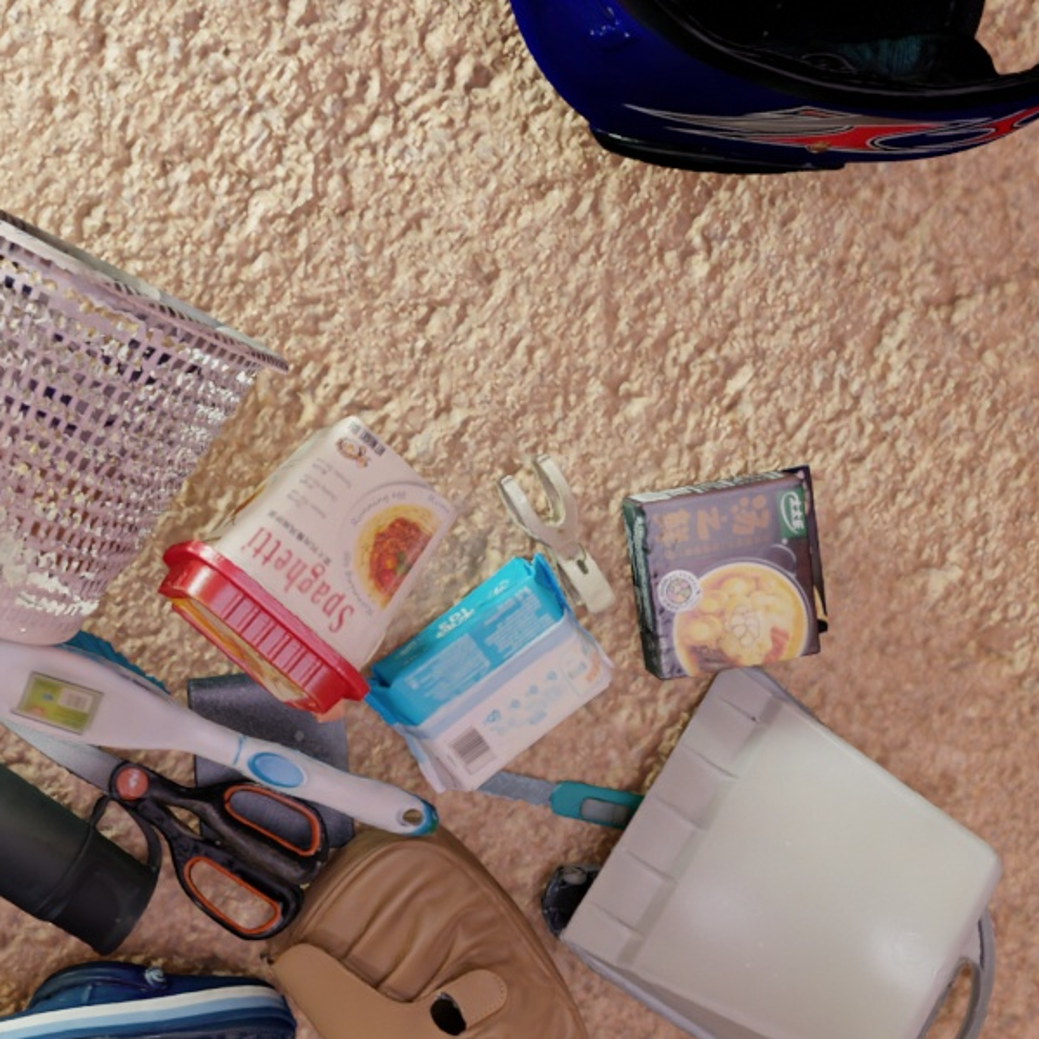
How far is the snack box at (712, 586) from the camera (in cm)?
98.8
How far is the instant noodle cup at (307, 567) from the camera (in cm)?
81.6
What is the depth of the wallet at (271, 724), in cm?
98.4
